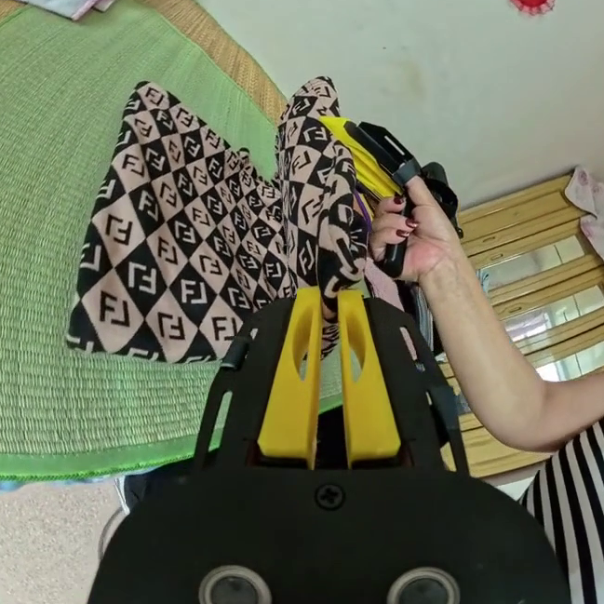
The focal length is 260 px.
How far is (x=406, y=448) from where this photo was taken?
0.198 feet

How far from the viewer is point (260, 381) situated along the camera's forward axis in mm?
81

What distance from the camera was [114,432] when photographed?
14.6 cm

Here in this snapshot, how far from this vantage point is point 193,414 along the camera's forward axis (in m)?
0.212

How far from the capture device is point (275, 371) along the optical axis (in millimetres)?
85

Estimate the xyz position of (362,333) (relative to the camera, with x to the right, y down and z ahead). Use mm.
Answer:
(23, 12, 98)

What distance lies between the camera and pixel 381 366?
0.275 ft

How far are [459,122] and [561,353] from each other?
1355 millimetres

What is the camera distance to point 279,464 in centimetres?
6.3

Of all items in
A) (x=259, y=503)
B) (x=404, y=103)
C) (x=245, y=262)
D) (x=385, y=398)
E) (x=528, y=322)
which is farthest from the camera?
(x=528, y=322)

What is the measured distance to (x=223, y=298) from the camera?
0.237 meters

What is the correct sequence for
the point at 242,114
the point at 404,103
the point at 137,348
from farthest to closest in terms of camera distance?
the point at 404,103, the point at 242,114, the point at 137,348

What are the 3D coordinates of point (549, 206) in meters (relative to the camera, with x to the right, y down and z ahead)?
(1.540, -0.615, 1.115)

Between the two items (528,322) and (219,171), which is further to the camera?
(528,322)

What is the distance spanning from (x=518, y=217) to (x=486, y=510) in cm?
184.6

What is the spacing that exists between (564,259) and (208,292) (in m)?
1.857

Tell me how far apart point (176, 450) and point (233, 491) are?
0.177 meters

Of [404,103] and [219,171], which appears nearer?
[219,171]

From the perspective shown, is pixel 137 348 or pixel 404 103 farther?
pixel 404 103

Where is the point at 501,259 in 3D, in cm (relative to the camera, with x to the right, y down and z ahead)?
(116.5, -25.6, 125.4)

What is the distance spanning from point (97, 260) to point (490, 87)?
1.288 metres

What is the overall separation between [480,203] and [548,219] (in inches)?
18.45

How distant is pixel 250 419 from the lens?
7.0cm
